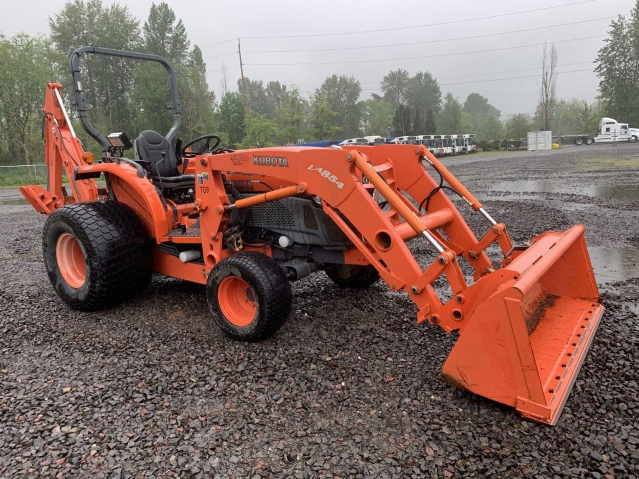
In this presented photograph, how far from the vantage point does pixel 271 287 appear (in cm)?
350

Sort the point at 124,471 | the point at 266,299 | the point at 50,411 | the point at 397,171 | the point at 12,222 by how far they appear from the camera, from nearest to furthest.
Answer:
the point at 124,471 < the point at 50,411 < the point at 266,299 < the point at 397,171 < the point at 12,222

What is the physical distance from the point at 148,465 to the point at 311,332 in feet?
5.84

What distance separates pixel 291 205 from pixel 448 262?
1.52m

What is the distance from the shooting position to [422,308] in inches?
118

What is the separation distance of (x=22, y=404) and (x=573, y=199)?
37.9 feet

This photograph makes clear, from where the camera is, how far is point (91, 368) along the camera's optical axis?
3.45 m

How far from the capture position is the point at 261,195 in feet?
12.2

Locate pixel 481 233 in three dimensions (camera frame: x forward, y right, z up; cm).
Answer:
(786, 279, 11)

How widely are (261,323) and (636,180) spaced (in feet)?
49.5

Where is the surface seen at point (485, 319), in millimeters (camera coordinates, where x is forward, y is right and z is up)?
(2588, 942, -452)

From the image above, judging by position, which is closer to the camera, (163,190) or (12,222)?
(163,190)

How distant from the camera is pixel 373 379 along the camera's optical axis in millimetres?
3145

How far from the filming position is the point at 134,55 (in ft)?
17.3

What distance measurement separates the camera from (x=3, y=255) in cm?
759

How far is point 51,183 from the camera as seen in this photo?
19.1 ft

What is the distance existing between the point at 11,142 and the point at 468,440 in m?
38.0

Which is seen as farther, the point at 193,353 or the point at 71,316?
the point at 71,316

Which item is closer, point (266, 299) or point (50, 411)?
point (50, 411)

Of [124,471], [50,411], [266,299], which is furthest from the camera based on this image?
[266,299]

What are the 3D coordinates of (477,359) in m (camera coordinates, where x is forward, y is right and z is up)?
(2.66, 0.92, -0.70)

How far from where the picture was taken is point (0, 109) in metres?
30.6

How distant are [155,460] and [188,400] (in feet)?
1.88
